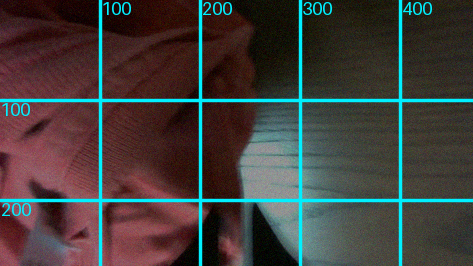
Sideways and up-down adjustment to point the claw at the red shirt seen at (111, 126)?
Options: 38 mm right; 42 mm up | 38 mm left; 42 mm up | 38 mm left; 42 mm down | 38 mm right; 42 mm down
38 mm left; 42 mm up
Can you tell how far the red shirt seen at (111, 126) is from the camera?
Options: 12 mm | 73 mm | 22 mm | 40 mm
73 mm
